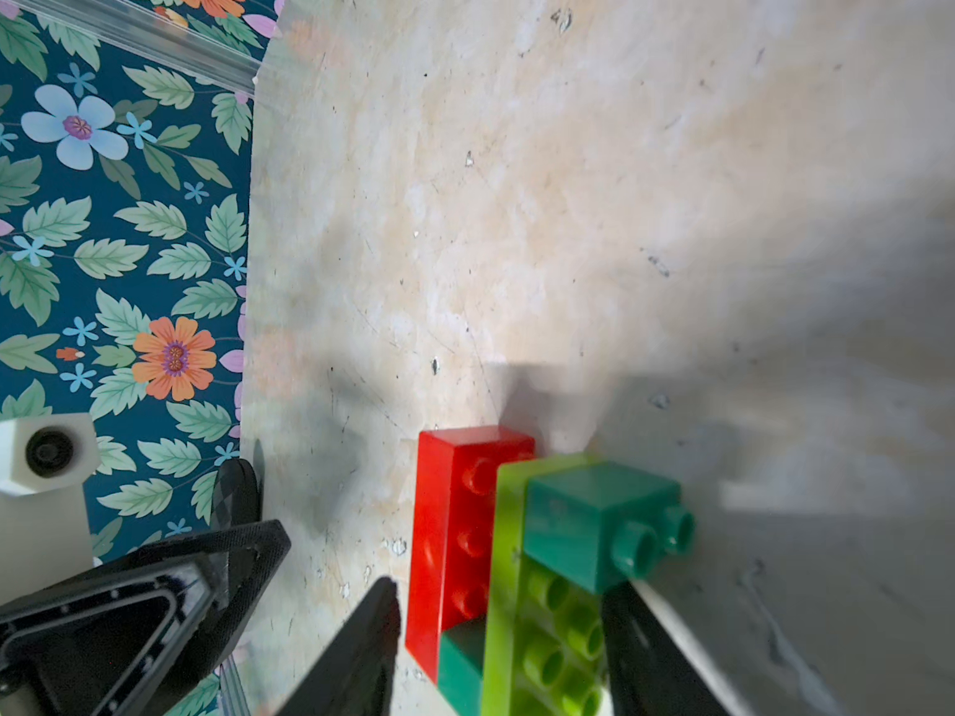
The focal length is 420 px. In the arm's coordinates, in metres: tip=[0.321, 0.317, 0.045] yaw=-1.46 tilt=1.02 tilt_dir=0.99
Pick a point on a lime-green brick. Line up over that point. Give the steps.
Lime-green brick: at (545, 645)
Where the gripper would land: (499, 596)
Gap right in the picture ≈ 0.007 m
Gap up in the picture ≈ -0.010 m
Picture right, in the arm's axes = (cos(yaw), sin(yaw)) = (cos(-1.46), sin(-1.46)) = (0.111, -0.994)
Picture up, in the arm's axes = (-sin(yaw), cos(yaw)) = (0.994, 0.111)
Move = gap right · picture right + gap up · picture up = 0.007 · (0.111, -0.994) + (-0.010) · (0.994, 0.111) = (-0.009, -0.008) m
Goal = tip + move = (0.321, 0.317) + (-0.009, -0.008) = (0.312, 0.309) m
Length of the move = √((-0.009)² + (-0.008)²) = 0.012 m
Already lined up (within 0.02 m)? 0.012 < 0.02, so yes
